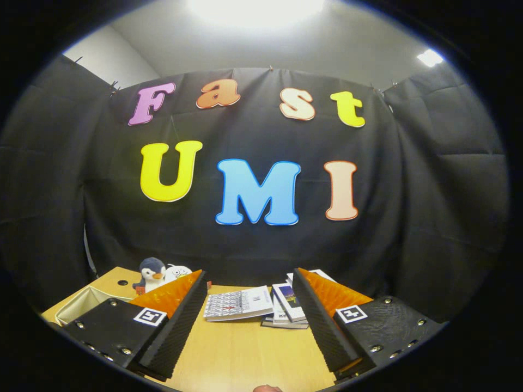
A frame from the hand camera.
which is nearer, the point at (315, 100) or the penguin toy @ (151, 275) the penguin toy @ (151, 275)
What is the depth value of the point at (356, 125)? roughly 30.6 in
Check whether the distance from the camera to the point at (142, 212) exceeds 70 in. no
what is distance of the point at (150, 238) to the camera roughly 28.8 in
